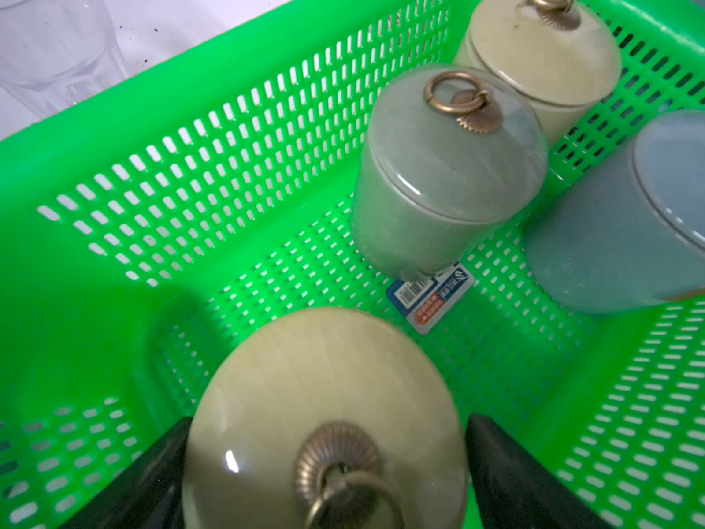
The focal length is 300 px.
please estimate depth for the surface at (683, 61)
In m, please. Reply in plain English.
From the viewpoint of this photo, the surface at (683, 61) is 0.173m away.

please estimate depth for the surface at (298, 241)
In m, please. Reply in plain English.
From the viewpoint of this photo, the surface at (298, 241) is 0.199m away.

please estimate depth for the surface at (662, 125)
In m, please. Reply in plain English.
From the viewpoint of this photo, the surface at (662, 125) is 0.148m away.

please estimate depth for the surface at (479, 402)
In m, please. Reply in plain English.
From the viewpoint of this photo, the surface at (479, 402) is 0.180m away.

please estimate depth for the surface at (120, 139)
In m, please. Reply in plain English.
From the viewpoint of this photo, the surface at (120, 139) is 0.106m away.

